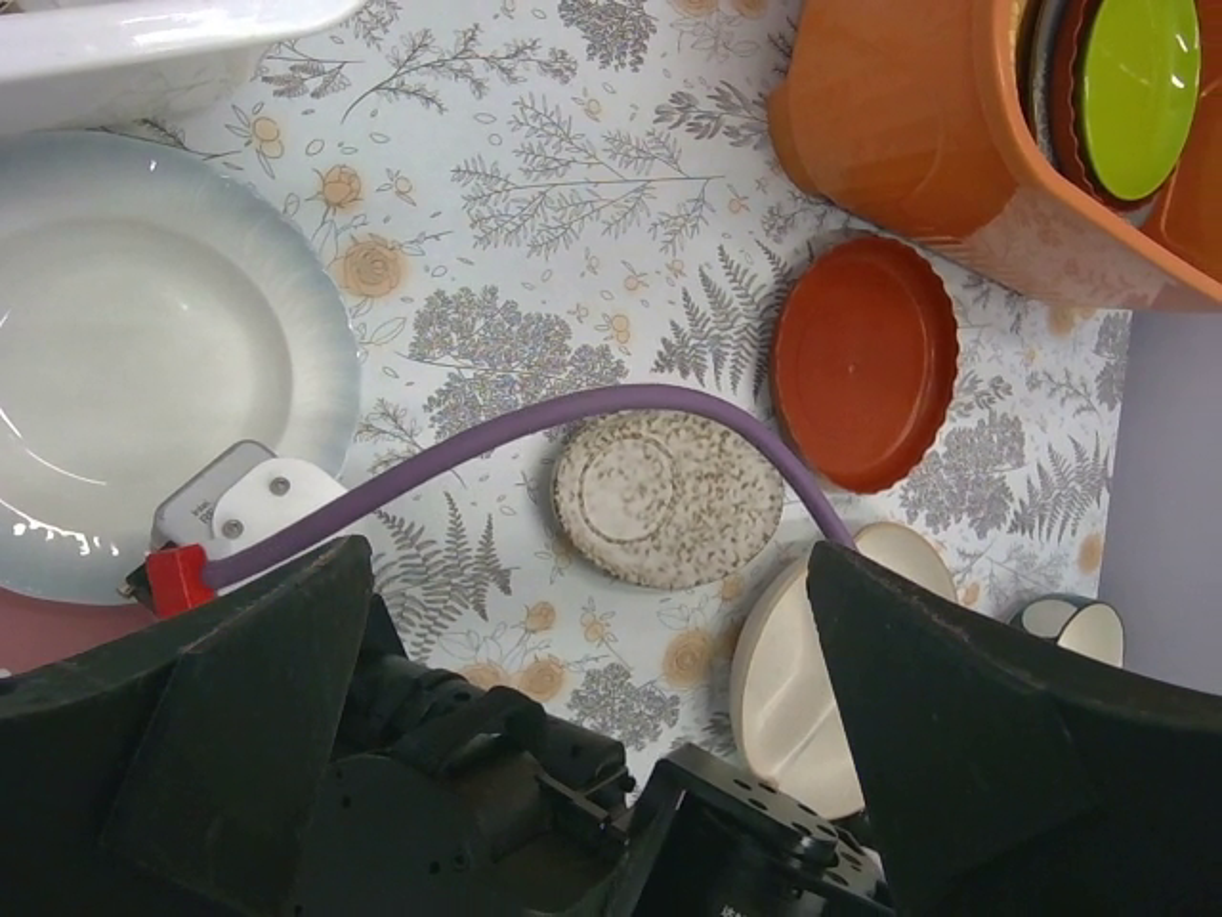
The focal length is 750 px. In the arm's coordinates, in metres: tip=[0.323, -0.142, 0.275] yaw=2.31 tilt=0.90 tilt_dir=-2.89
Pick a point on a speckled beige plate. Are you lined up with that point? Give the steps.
Speckled beige plate: at (663, 495)
Spot straight below the gripper: (349, 455)
Offset right in the image: about 0.191 m
Offset up in the image: about -0.036 m
Image right, in the arm's axes = (cos(yaw), sin(yaw)) = (cos(2.31), sin(2.31)) = (-0.674, 0.739)
Image up, in the arm's axes = (-sin(yaw), cos(yaw)) = (-0.739, -0.674)
Move = offset right * image right + offset up * image up = 0.191 * (-0.674, 0.739) + (-0.036) * (-0.739, -0.674) = (-0.102, 0.165) m
Goal = tip + move = (0.323, -0.142) + (-0.102, 0.165) = (0.221, 0.023) m
Length of the move = sqrt((-0.102)^2 + 0.165^2) = 0.194 m
Lined up (within 0.02 m)? 0.194 >= 0.02, so no
